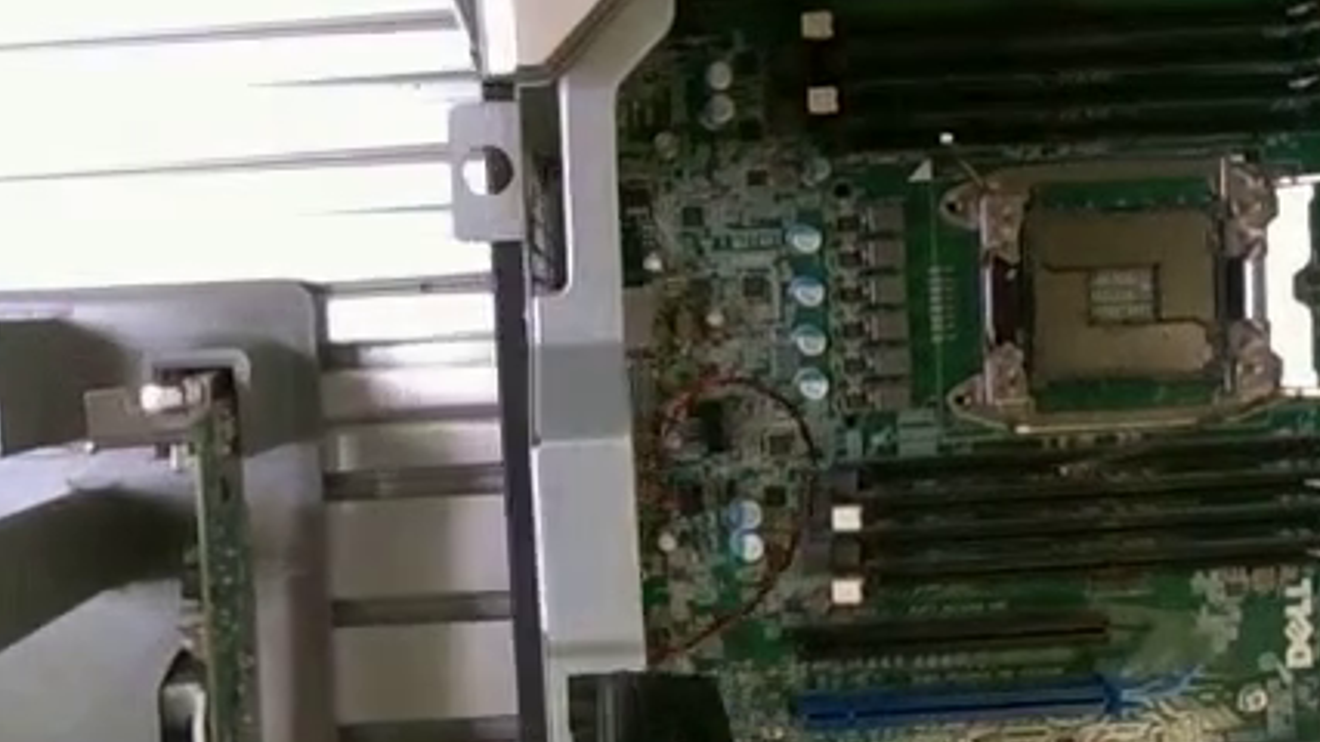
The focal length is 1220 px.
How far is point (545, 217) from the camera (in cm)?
21.5
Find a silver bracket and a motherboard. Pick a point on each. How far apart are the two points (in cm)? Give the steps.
Silver bracket: at (489, 214), depth ≈ 21.5 cm
Motherboard: at (1095, 381), depth ≈ 34.8 cm
Difference in the image plane ≈ 16.8 cm
Depth difference = 34.8 - 21.5 = 13.3 cm
Distance = sqrt(difference in the image plane^2 + depth difference^2) = sqrt(16.8^2 + 13.3^2) = 21.4 cm
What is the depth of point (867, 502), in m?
0.347
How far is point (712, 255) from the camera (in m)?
0.349
